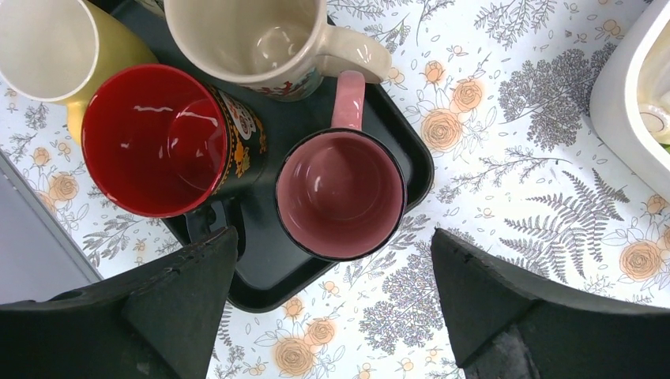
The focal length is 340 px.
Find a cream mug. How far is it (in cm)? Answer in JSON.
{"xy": [264, 43], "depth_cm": 31.6}
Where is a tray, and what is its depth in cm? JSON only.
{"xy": [277, 268], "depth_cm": 34.9}
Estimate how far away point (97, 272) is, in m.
0.362
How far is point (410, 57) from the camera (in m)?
0.322
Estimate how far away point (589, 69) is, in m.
0.316
